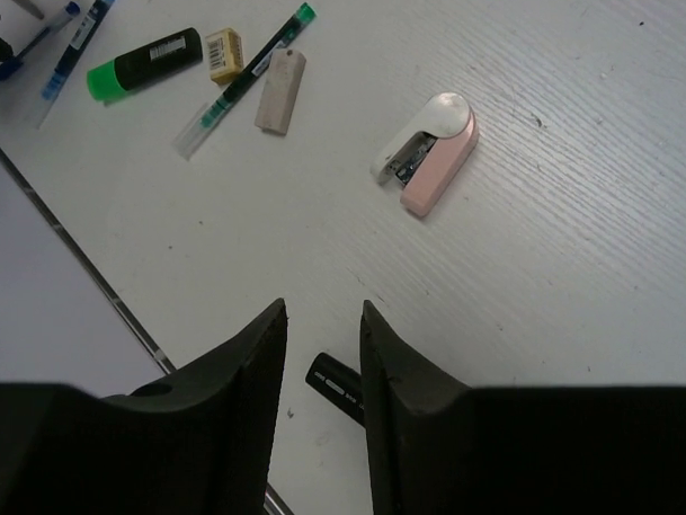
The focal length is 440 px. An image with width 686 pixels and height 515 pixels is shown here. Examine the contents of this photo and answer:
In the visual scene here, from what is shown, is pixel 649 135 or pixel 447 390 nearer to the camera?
pixel 447 390

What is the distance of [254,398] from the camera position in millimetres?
96

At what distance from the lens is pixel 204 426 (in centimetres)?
6.3

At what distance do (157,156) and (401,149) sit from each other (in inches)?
8.19

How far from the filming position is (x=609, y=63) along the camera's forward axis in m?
0.235

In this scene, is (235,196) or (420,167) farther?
(235,196)

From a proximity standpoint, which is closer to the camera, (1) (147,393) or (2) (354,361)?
(1) (147,393)

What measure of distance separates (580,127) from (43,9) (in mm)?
462

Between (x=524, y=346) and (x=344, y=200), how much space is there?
14.2cm

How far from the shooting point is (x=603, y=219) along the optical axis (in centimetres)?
23.6

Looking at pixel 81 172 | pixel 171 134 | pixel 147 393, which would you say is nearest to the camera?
pixel 147 393

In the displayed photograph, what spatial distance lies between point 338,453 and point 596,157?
0.784 feet

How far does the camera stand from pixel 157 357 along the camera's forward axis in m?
0.352

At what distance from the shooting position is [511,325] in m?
0.253

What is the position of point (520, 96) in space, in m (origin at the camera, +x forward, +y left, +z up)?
(0.251, -0.102, 0.092)

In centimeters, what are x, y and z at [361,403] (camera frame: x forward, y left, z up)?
(27.3, -1.1, -9.1)

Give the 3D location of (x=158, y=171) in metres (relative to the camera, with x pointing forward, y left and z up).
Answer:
(0.350, 0.147, 0.068)

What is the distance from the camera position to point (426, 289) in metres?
0.272

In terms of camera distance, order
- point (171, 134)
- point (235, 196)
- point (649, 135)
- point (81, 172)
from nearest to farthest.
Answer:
point (649, 135)
point (235, 196)
point (171, 134)
point (81, 172)

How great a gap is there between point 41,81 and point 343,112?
12.09 inches

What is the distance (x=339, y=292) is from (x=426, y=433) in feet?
0.813

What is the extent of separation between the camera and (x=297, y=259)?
30.4cm

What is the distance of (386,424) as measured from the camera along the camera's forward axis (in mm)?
70
